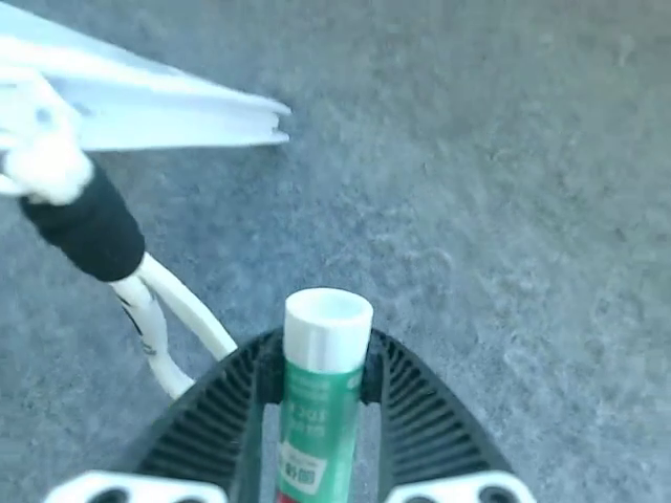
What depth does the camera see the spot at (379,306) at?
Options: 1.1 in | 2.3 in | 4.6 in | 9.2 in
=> 9.2 in
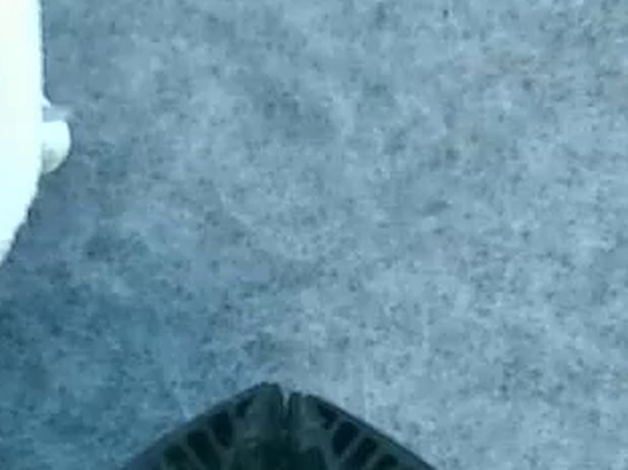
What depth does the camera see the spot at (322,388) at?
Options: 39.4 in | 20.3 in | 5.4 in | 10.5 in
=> 5.4 in
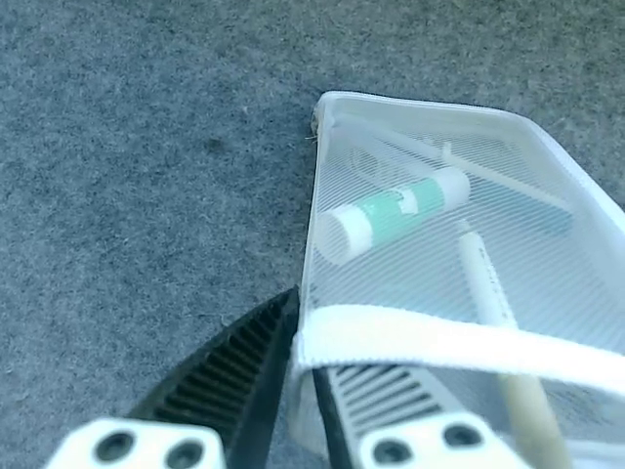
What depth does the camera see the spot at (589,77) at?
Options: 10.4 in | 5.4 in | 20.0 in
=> 10.4 in
